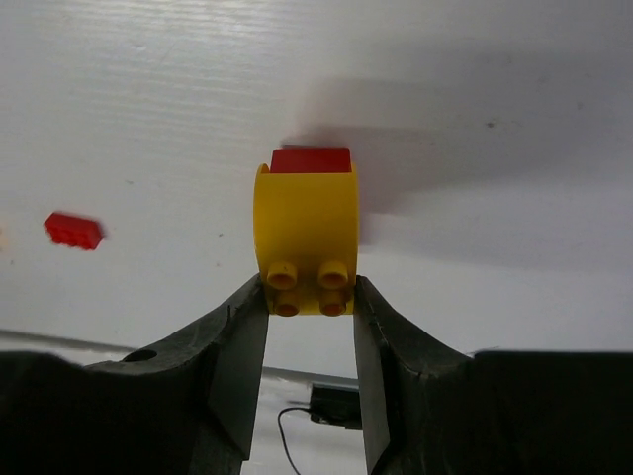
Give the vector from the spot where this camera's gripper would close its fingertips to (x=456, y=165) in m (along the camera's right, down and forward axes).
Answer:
(0.060, -0.047, 0.011)

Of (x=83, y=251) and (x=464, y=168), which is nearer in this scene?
(x=464, y=168)

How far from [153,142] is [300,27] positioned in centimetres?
8.3

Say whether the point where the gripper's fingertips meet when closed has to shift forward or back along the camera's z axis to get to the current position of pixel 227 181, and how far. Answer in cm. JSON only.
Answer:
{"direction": "forward", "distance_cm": 3.1}

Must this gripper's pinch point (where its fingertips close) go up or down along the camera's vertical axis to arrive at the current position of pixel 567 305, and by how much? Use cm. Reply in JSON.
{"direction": "down", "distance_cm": 2.2}

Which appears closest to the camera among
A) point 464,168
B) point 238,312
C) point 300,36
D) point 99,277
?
point 238,312

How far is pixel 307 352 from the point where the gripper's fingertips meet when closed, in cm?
17.2

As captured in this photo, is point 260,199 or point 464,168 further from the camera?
point 464,168

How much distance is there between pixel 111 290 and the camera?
26.6cm

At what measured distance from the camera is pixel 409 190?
0.565 feet

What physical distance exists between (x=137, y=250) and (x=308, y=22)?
16.7cm

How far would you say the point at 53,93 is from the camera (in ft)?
0.509

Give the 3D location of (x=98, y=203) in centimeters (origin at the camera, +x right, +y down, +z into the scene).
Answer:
(-11.8, -1.7, 20.1)

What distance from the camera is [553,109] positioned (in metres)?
0.138

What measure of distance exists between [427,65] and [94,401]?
13.2cm

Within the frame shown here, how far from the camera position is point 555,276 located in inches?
8.06

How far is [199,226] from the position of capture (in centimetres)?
20.5

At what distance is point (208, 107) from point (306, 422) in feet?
1.358

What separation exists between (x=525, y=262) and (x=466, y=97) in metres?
0.103

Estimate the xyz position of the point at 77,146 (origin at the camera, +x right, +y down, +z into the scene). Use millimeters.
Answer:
(-112, -40, 174)

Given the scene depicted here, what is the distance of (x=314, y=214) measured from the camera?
0.118 m

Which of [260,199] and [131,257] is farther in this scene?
[131,257]

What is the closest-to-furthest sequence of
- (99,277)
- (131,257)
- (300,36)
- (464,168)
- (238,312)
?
(238,312), (300,36), (464,168), (131,257), (99,277)

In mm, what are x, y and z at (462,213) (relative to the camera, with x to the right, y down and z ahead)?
(63, -10, 179)

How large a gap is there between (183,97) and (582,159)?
0.518ft

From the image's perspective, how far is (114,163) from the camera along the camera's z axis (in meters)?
0.180

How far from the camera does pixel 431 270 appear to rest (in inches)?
8.33
